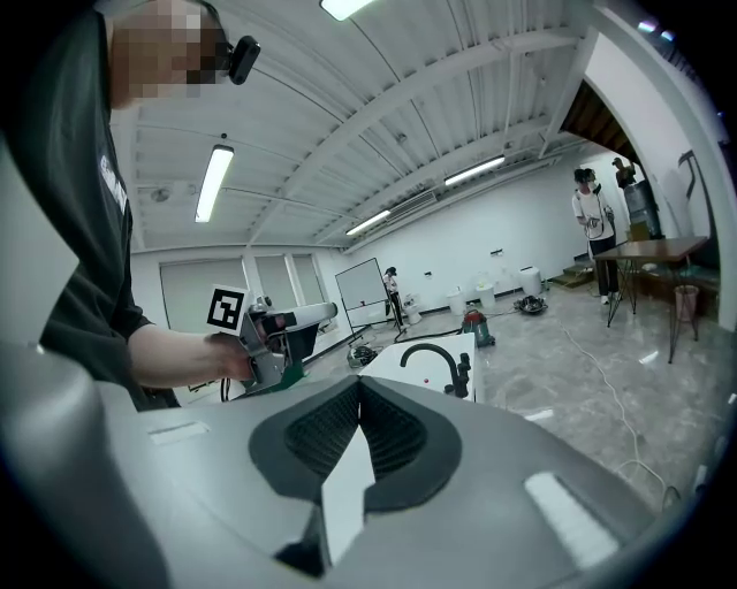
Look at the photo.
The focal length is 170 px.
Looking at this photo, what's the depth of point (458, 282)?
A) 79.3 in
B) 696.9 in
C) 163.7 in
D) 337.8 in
C)
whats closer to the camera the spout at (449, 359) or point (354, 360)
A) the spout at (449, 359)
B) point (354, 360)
A)
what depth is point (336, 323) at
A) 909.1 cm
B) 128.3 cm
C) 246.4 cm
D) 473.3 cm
D)
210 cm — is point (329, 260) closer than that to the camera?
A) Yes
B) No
B)
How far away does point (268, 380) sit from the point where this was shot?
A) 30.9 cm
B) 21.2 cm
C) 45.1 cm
B)
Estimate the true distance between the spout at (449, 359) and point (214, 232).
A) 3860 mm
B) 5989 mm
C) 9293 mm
A)
